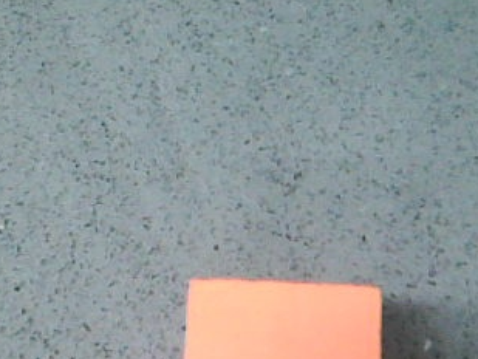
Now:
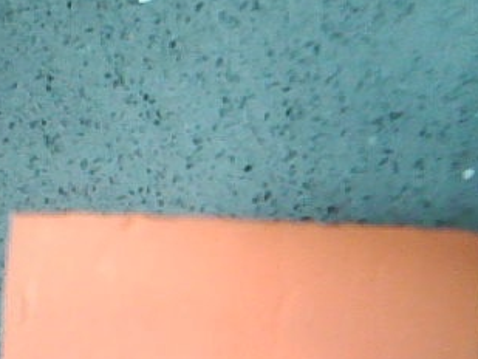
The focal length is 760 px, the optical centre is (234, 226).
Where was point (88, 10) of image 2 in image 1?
out of view
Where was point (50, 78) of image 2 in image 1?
out of view
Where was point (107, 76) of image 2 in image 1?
out of view
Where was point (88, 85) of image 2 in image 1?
out of view
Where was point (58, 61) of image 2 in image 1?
out of view
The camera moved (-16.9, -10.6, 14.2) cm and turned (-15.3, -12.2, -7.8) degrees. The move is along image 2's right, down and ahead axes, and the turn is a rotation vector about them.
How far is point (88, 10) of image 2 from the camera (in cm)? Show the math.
Same point in image 1: out of view, so can't triangulate
Estimated depth: about 23.6 cm
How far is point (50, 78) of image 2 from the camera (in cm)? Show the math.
Same point in image 1: out of view, so can't triangulate
Estimated depth: about 23.3 cm
